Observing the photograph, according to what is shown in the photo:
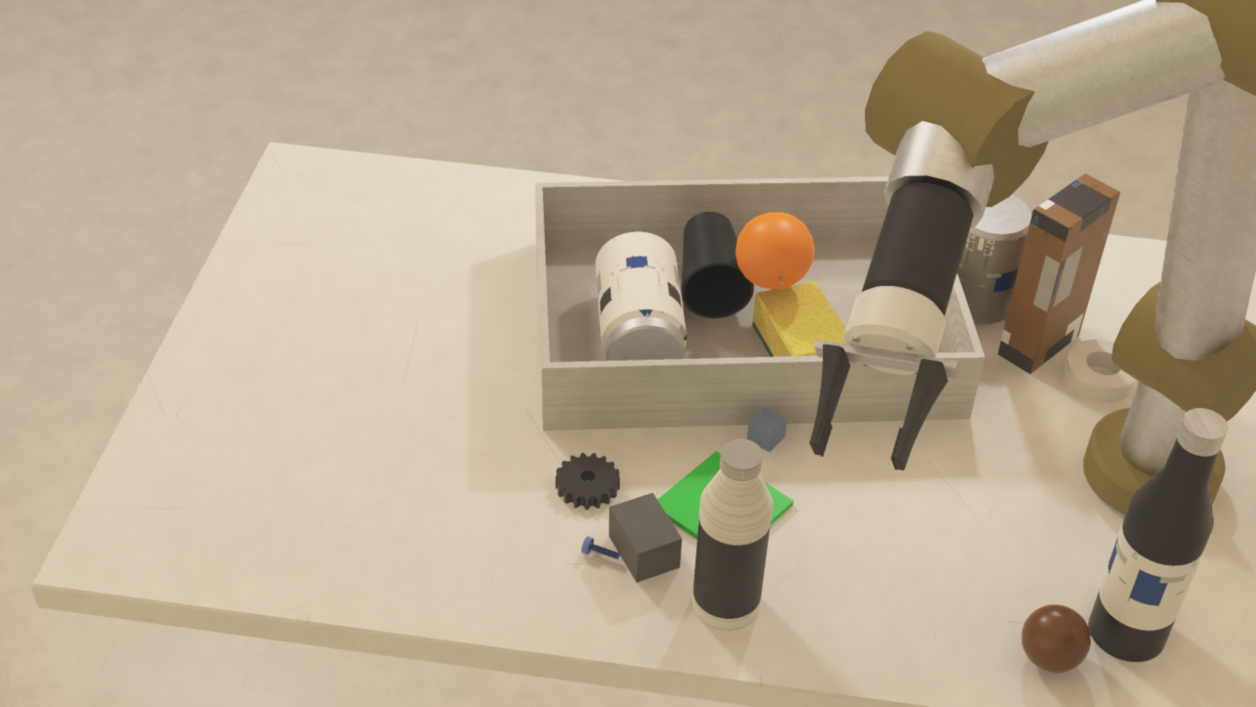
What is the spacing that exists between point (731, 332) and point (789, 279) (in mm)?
89

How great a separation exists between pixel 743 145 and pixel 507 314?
1.576 metres

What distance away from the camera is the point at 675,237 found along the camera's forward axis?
1607mm

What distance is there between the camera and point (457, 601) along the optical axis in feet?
4.195

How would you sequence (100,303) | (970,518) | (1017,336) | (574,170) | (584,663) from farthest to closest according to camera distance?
(574,170)
(100,303)
(1017,336)
(970,518)
(584,663)

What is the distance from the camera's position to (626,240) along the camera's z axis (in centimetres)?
149.3

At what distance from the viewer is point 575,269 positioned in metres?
1.578

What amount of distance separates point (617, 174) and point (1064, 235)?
163.8cm

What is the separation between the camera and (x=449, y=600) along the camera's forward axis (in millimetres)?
1279

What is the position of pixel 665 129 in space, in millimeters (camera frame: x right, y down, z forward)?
(70, -422, 3064)

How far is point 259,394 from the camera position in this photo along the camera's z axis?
1.444 m

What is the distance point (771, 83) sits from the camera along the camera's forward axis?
3188 millimetres

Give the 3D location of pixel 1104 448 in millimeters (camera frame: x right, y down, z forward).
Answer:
(403, 80, 1373)

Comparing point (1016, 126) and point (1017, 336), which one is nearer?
point (1016, 126)

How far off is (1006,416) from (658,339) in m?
0.320

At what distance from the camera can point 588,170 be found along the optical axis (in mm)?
2961

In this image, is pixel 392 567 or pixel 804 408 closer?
pixel 392 567
